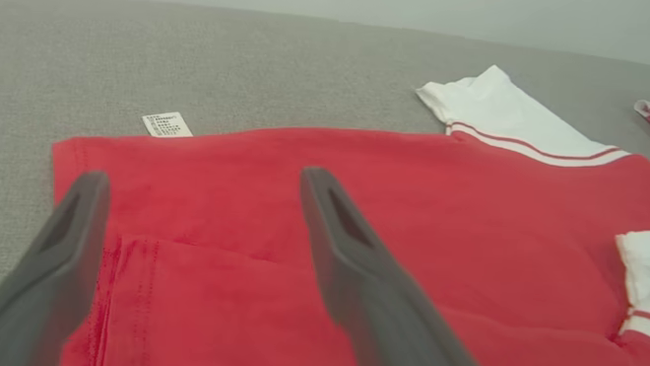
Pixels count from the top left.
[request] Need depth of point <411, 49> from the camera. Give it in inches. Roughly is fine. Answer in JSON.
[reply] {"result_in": 19}
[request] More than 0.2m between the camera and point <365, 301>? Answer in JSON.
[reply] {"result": false}
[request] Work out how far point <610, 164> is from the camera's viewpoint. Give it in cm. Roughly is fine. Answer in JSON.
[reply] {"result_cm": 41}
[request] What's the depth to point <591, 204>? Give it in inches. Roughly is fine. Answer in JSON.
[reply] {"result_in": 14}
